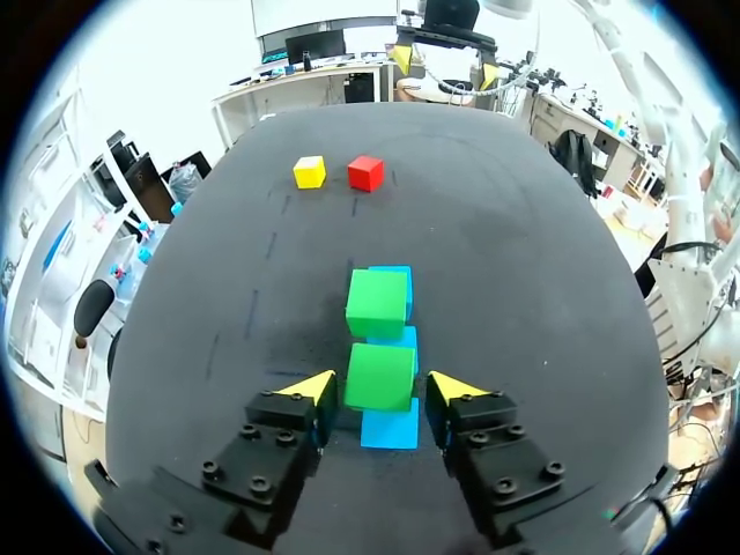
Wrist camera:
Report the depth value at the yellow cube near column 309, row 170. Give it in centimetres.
25.9 cm
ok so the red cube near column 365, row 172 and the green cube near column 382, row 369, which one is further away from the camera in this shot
the red cube
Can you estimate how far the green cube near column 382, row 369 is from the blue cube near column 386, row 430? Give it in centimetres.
4.1 cm
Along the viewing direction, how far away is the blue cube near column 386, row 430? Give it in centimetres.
11.3 cm
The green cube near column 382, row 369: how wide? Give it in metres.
0.029 m
